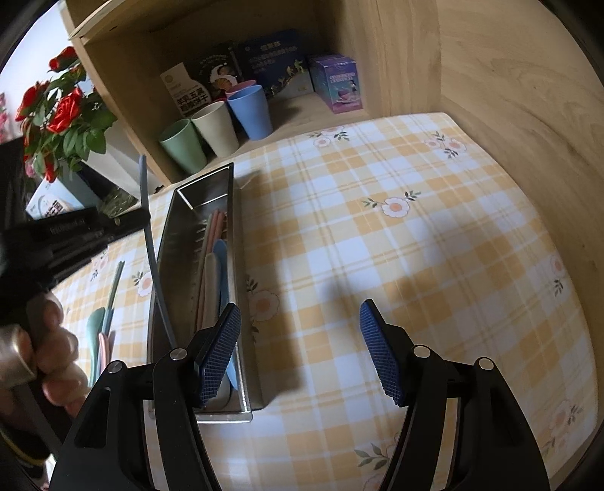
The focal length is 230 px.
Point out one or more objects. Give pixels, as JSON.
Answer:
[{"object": "blue utensil", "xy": [149, 242]}, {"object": "tray", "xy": [242, 264]}, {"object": "wooden wall", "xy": [529, 113]}, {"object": "blue spoon", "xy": [221, 257]}]

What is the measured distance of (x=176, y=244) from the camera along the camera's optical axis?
25.0 cm

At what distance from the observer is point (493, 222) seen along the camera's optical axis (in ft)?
0.611

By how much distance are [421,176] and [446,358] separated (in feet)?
0.676

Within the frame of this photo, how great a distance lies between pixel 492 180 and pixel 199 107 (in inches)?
23.45

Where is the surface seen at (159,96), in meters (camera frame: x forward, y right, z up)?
(0.353, -0.298, 0.332)

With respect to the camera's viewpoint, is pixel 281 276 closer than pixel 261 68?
Yes

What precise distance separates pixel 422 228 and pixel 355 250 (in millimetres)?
73

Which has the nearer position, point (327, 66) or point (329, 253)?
point (329, 253)

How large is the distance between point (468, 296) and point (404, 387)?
0.149 metres

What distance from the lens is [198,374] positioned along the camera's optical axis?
2.65 inches

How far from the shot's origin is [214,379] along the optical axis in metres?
0.074

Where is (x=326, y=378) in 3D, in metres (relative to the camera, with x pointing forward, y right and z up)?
(0.157, 0.022, -0.096)

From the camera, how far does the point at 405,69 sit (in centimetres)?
26.3

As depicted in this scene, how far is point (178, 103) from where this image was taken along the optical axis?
1.387 feet

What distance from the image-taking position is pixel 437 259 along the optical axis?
18.6cm

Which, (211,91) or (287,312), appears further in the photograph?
(211,91)

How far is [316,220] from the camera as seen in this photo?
245 mm
